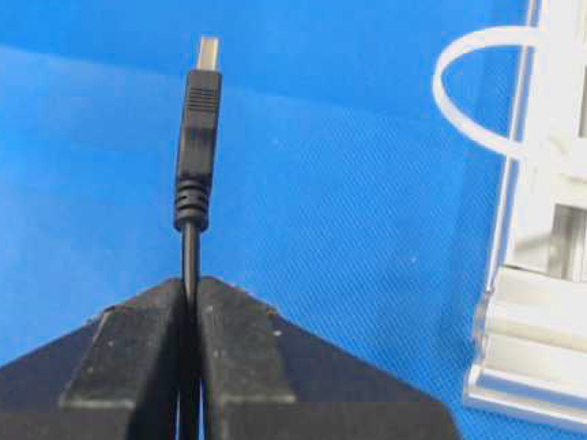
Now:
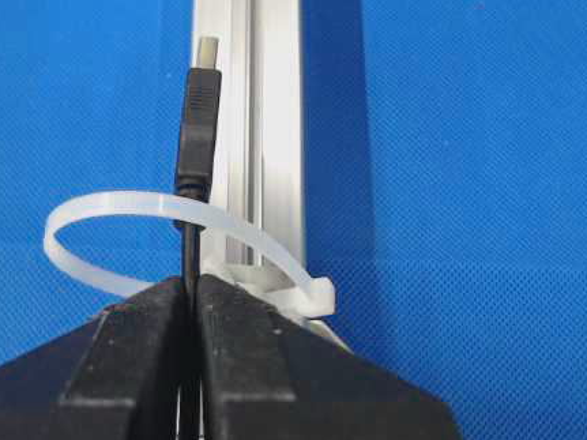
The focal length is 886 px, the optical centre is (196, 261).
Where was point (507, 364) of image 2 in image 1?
out of view
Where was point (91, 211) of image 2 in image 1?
[498, 40]
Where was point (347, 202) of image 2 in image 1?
out of view
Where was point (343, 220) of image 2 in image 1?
out of view
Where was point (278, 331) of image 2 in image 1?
on the gripper
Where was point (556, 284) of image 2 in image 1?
out of view
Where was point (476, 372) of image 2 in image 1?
out of view
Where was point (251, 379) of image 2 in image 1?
on the gripper
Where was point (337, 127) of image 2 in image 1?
out of view
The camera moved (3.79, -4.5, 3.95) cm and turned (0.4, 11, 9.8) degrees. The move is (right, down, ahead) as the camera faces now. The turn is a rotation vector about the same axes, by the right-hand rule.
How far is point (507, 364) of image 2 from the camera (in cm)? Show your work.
In image 1: out of view, so can't triangulate
Depth ≈ 23.2 cm
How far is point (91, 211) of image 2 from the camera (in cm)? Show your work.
In image 1: (498, 40)
Lens distortion: small
Corrected for the turn = (498, 40) rotated by (-0.4, -11, -9.8) degrees = (279, 23)
Shift in x = 279 - 91 = 188 px
Pixels from centre = 279 - 196 = 83 px
Depth = (focal length × move right - pixels from centre × move ahead) / shift = (886 × 3.79 - 83 × 3.95) / 188 = (3357.94 - 327.85) / 188 = 3030.09 / 188 = 16.1 cm
